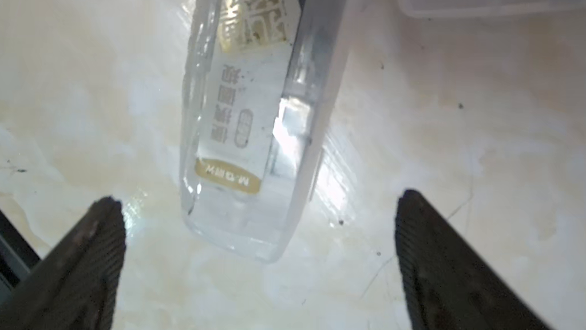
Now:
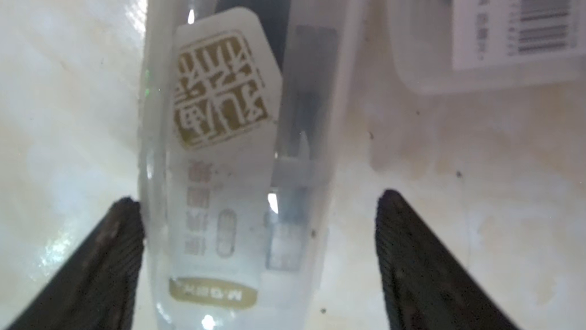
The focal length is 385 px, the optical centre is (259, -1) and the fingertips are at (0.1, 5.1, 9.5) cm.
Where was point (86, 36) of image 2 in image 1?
out of view
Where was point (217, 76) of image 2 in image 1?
[252, 2]
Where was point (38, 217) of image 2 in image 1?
[118, 118]
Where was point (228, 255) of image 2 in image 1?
[242, 146]
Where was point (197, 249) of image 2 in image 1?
[220, 137]
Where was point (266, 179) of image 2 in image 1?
[279, 88]
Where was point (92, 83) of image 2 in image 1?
[162, 10]
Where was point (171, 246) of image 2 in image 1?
[201, 131]
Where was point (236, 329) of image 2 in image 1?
[241, 210]
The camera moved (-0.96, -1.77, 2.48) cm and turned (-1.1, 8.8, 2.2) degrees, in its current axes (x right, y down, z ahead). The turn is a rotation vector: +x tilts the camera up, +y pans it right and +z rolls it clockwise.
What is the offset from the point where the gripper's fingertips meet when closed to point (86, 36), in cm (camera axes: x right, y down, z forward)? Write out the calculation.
Match in image 1: out of view, so can't triangulate
Depth by eye ≈ 9.7 cm
Right of the camera = (x − centre x) × depth ÷ focal length = (86 − 259) × 9.7 ÷ 385 = -4.4 cm
Down from the camera = (y − centre y) × depth ÷ focal length = (36 − (-1)) × 9.7 ÷ 385 = 0.9 cm
Offset = (right, down, depth) − fingertips = (-4.4, 0.9, 9.7) − (0.1, 5.1, 9.5) = (-4.5, -4.2, 0.2) cm
Would closing now pinch that exact spot? no
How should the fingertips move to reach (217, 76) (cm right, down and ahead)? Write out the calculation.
Match in image 1: (252, 2)
Lens distortion: small
With the camera's turn undone = (252, 2) rotated by (1.1, -8.8, -2.2) degrees = (192, -4)
Parallax in y = -4 − 76 = -80 px
Pixels from centre = -4 − (-1) = -3 px
Depth = (focal length × move down − pixels from centre × move ahead) ÷ parallax = (385 × (-1.77) − (-3) × 2.48) ÷ (-80) = (-681.45 − (-7.44)) ÷ (-80) = -674.01 ÷ (-80) = 8.4 cm
Right of the camera = (x − centre x) × depth ÷ focal length = (217 − 259) × 8.4 ÷ 385 = -0.9 cm
Down from the camera = (y − centre y) × depth ÷ focal length = (76 − (-1)) × 8.4 ÷ 385 = 1.7 cm
Offset = (right, down, depth) − fingertips = (-0.9, 1.7, 8.4) − (0.1, 5.1, 9.5) = (-1.0, -3.4, -1.1) cm
Would closing now pinch that exact spot? no
